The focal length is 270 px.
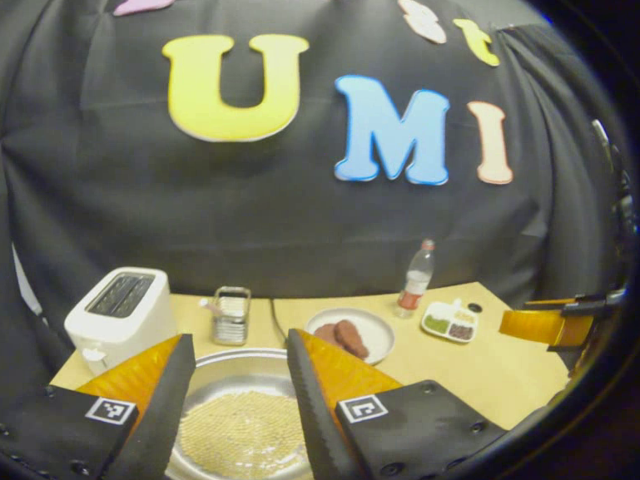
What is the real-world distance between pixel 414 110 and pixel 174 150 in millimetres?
646

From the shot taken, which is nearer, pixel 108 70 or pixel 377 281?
pixel 108 70

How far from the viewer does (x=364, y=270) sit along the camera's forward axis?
0.771 metres

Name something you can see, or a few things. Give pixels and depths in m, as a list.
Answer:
- steel pot (244,416): 0.320 m

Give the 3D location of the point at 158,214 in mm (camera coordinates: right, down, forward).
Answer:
(-384, -68, 549)

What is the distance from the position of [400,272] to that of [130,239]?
2.573 ft

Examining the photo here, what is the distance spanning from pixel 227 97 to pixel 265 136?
14.3 cm

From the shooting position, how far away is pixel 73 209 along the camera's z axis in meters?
0.460

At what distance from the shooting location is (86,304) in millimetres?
309

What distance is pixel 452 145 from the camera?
2.278 ft

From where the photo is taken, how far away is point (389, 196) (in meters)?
0.699

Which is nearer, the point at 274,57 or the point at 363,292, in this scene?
the point at 274,57

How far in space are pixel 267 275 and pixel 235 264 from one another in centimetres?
9.6

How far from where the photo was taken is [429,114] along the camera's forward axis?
0.646 meters

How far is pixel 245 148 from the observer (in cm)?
55.6

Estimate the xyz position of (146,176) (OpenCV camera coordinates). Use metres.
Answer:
(-0.397, -0.167, 0.504)

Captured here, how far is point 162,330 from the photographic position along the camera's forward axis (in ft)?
1.377

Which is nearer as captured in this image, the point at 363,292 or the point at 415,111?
the point at 415,111
